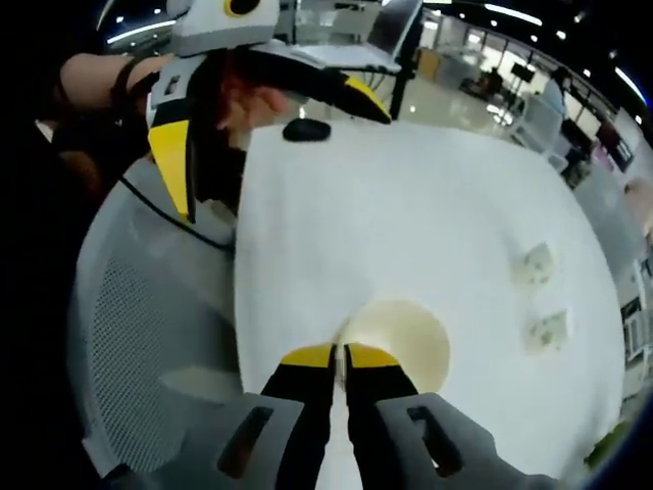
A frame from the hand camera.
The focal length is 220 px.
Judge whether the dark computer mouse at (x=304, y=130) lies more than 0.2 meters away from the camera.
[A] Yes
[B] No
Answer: [A]
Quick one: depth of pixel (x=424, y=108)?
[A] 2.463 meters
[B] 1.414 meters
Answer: [A]
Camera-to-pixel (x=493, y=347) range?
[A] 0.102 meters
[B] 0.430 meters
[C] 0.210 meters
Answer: [C]
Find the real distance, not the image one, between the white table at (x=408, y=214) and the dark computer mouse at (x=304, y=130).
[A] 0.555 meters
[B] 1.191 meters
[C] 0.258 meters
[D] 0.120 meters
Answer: [C]
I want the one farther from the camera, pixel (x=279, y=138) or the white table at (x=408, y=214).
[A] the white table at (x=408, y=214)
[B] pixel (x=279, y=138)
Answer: [B]
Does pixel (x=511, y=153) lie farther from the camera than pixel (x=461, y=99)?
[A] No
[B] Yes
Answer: [A]
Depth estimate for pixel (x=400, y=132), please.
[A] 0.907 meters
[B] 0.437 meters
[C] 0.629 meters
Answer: [B]
